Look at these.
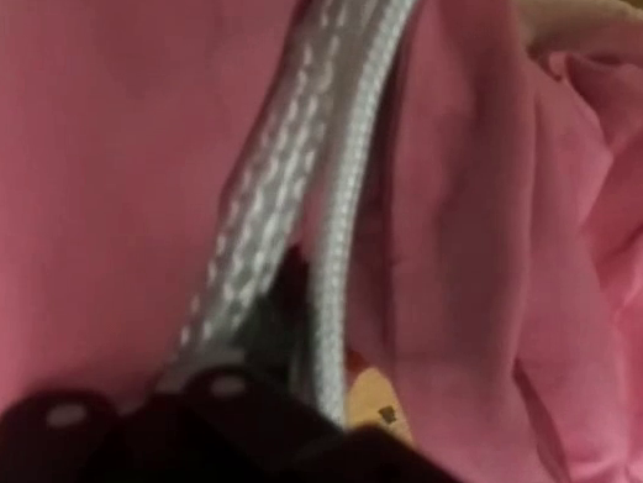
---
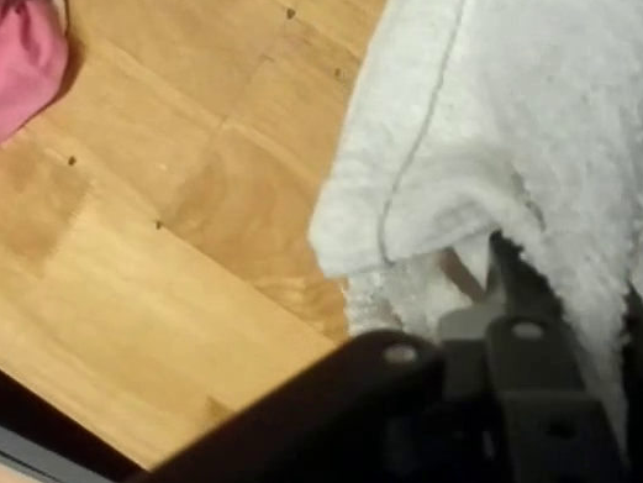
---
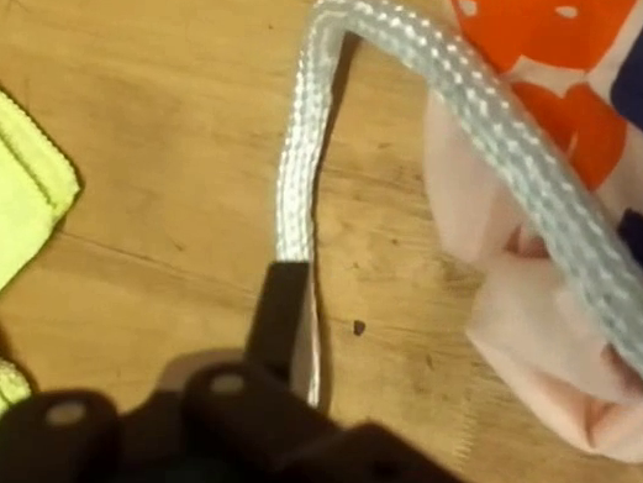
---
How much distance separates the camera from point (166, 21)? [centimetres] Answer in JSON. {"result_cm": 32.3}
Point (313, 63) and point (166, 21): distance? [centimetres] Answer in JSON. {"result_cm": 6.3}
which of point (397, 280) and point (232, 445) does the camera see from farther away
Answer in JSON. {"result": "point (397, 280)"}
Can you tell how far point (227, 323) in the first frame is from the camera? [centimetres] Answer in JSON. {"result_cm": 12.6}
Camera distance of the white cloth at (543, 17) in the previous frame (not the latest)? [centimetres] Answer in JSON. {"result_cm": 15.7}
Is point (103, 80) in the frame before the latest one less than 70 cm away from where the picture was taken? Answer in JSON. {"result": true}
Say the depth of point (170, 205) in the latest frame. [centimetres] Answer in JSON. {"result_cm": 35.3}
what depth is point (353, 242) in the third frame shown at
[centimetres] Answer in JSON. {"result_cm": 32.9}
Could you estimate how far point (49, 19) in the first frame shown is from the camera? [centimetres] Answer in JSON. {"result_cm": 11.3}
